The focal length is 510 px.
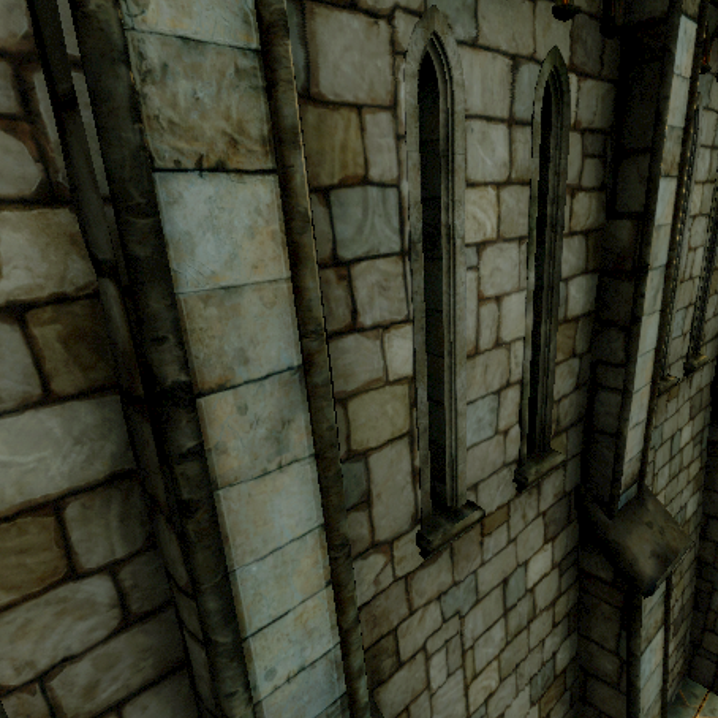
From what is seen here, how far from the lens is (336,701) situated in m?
2.20

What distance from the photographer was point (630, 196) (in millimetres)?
3299

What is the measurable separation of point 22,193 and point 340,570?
162 cm

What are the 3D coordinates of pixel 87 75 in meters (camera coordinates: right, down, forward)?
(-0.61, -0.64, 1.29)

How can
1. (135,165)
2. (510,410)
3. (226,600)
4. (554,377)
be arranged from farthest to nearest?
(554,377)
(510,410)
(226,600)
(135,165)

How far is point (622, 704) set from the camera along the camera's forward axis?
415cm

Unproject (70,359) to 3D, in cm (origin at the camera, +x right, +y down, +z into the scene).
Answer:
(-84, 1, 162)

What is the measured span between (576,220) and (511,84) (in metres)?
1.01

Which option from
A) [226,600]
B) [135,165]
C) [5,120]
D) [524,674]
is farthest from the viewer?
[524,674]

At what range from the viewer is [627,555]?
3.72 meters

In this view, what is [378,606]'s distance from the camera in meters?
2.70

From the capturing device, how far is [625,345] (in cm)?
351

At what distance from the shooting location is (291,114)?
1.57m

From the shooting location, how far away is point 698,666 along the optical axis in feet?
22.7

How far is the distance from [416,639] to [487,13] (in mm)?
3370

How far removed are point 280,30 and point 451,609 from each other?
3.12 m

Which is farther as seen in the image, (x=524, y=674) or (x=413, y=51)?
(x=524, y=674)

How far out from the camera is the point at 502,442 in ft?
10.4

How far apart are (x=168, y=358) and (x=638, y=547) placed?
396 centimetres

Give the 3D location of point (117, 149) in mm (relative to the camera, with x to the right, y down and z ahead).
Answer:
(-561, -493, 1326)

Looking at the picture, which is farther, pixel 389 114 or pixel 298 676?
pixel 389 114

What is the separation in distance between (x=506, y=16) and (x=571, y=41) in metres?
0.62

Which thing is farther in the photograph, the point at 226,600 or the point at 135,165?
the point at 226,600
